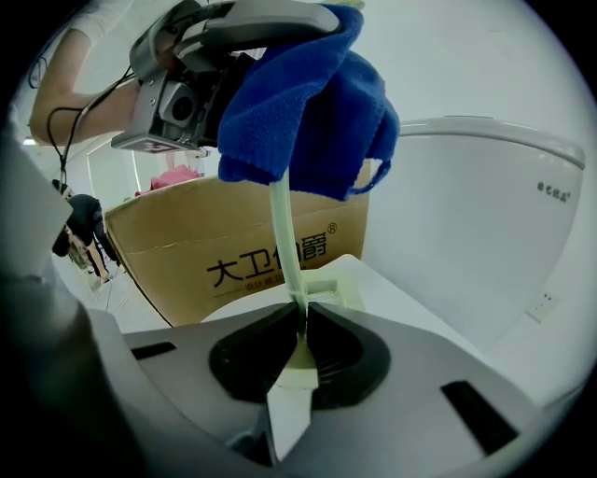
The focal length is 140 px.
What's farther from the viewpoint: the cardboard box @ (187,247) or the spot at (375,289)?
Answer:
the cardboard box @ (187,247)
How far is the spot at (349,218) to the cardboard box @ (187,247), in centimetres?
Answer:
45.2 cm
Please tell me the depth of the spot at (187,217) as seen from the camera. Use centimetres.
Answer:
25.3 cm
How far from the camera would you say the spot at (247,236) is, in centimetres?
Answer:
33.2 cm
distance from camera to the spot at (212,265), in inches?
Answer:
12.6 in
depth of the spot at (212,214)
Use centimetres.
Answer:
27.6 cm
